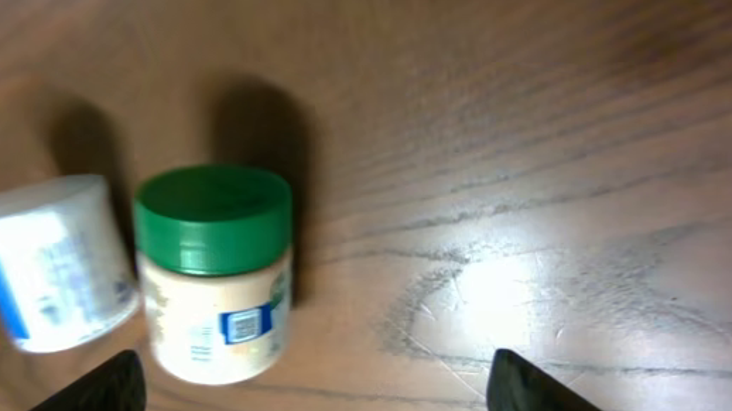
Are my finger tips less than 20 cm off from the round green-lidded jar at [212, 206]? yes
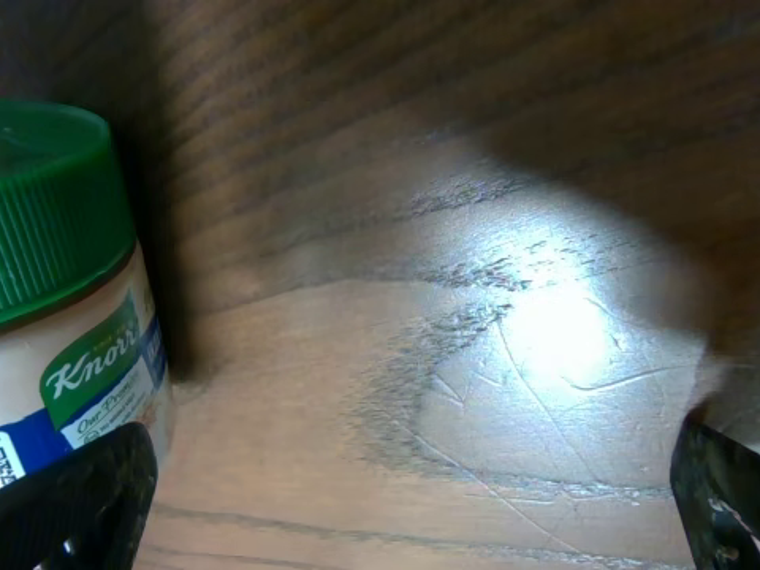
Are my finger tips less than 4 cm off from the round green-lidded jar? no
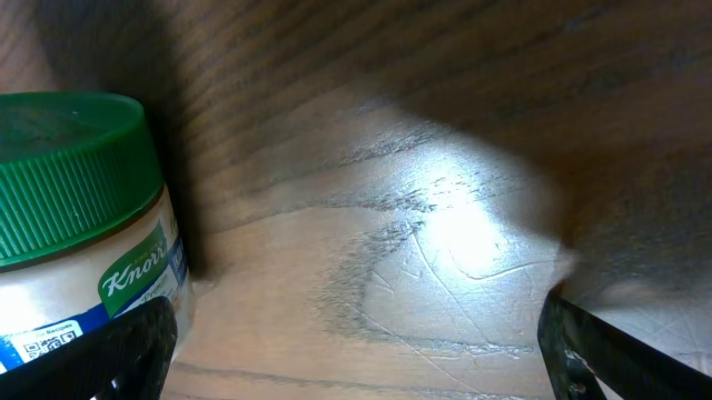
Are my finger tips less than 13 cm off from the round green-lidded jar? yes
